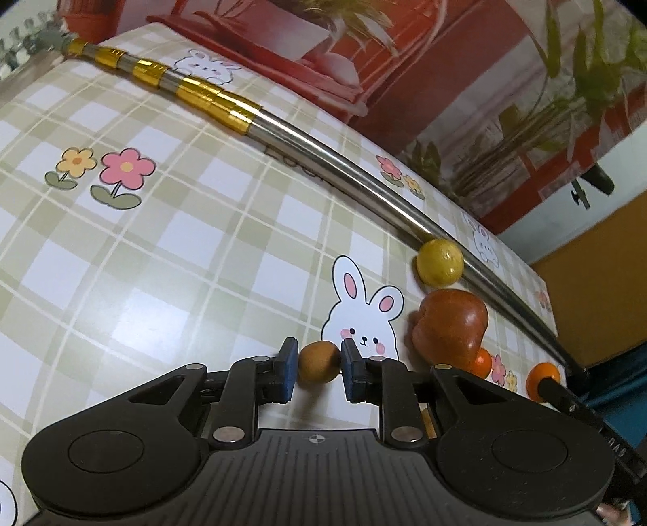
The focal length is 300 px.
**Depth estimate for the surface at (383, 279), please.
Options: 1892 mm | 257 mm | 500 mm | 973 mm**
257 mm

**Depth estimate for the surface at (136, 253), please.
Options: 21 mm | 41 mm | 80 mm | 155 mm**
155 mm

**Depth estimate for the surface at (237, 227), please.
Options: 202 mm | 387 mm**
202 mm

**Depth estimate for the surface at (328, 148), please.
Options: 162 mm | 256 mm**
256 mm

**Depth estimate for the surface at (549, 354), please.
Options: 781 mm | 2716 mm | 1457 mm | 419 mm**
419 mm

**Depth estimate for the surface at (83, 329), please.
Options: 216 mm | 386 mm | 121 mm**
121 mm

